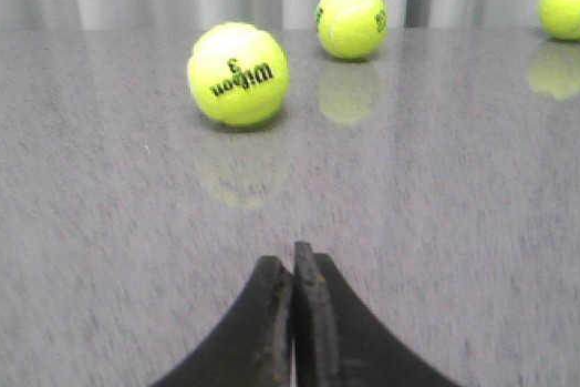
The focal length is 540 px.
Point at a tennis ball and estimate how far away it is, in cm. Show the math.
Pixel: (350, 14)
Endpoints: (316, 20), (386, 20)
Size in pixels = 386 - 316 = 70 px
Physical size: about 6.5 cm
Depth = focal length * physical size / size in pixels = 540 * 6.5 / 70 = 50.1 cm
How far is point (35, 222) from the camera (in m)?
0.27
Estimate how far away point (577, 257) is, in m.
0.24
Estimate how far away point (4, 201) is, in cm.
29.3
